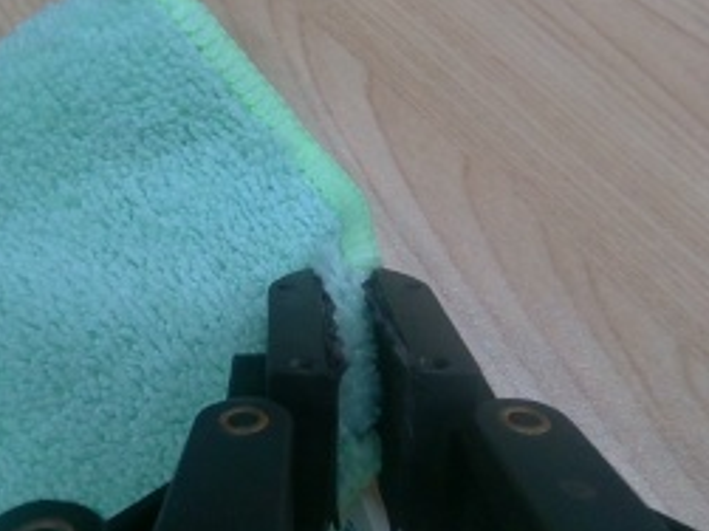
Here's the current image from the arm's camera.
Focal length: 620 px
How far is the surface at [252, 523] from the surface at [88, 326]? Round it.
=> about 5 cm
closer to camera: the surface at [88, 326] or the surface at [676, 18]?
=> the surface at [88, 326]
Which one is deeper in the image, the surface at [340, 1] or the surface at [252, 523]?
=> the surface at [340, 1]
How much distance lies between the surface at [676, 18] and the surface at [410, 165], point to point? Round it.
=> about 7 cm
Let me know the depth of the surface at [18, 391]. Round it.
=> about 9 cm
Let me know the depth of the surface at [213, 323]. Round it.
=> about 9 cm
Length of the straight line joining the surface at [213, 323] and the surface at [18, 391]? Round it.
=> about 3 cm
the camera and the surface at [410, 165] less than 24 cm apart?
=> yep
